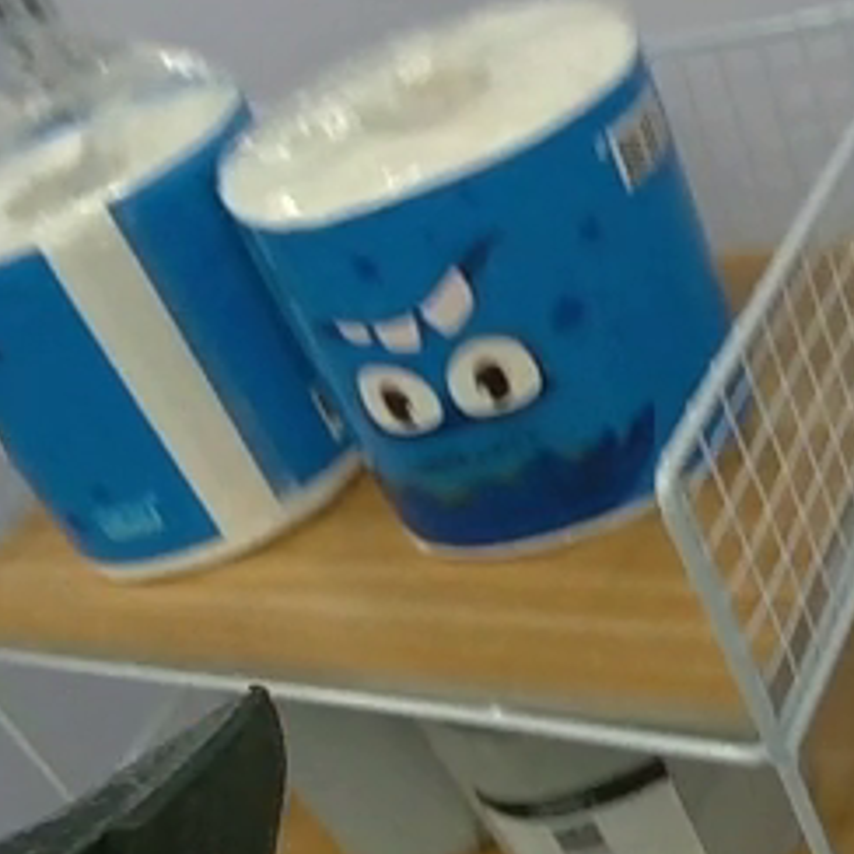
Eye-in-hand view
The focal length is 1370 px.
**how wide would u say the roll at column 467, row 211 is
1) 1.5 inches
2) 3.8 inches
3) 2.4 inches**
2

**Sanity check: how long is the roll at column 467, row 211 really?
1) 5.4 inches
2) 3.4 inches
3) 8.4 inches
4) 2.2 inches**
1

